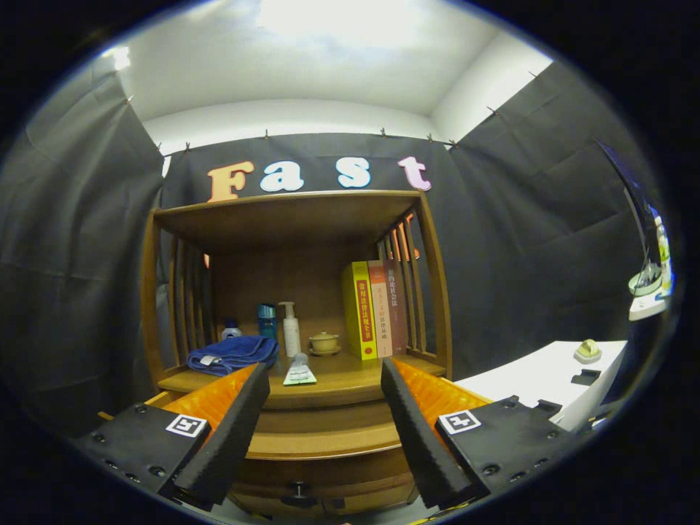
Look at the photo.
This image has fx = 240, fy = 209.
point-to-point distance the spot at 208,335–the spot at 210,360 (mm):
240
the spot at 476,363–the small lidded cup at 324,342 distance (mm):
1007
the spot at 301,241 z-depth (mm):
674
